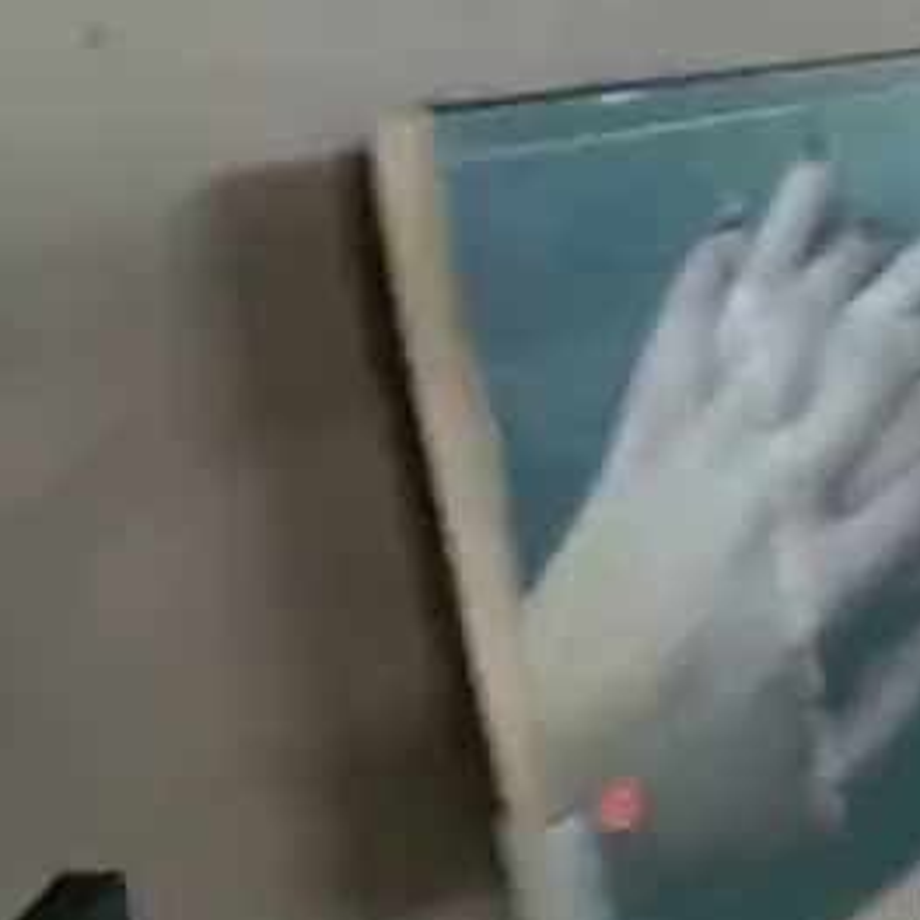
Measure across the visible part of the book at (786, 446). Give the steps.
True span ≈ 16.2 cm
Edges: (736, 76), (851, 914)
Span in pixels = √((851 − 736)² + (914 − 76)²) = 846 px
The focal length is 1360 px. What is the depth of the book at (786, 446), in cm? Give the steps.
Depth = focal length × true span / span in pixels = 1360 × 16.2 / 846 = 26.0 cm
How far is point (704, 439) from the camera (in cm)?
23.8
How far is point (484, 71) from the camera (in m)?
0.240
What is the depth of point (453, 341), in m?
0.202
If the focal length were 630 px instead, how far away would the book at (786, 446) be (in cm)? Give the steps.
Depth = focal length × true span / span in pixels = 630 × 16.2 / 846 = 12.1 cm
